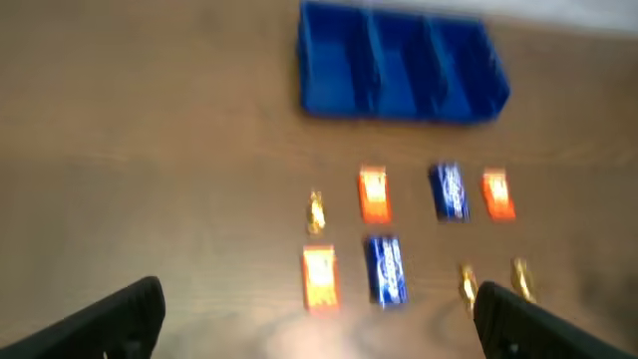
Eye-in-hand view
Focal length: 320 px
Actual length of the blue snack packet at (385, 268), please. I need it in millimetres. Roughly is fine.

80

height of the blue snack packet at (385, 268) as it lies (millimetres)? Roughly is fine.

16

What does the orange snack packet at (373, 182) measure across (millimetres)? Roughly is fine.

39

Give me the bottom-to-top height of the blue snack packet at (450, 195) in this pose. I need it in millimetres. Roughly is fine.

27

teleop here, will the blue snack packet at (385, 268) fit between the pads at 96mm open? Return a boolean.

True

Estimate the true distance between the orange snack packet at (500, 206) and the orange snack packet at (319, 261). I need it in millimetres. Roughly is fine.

291

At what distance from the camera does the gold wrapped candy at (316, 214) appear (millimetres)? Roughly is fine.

410

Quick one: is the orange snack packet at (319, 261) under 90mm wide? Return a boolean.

True

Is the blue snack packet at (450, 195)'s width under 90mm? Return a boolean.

True

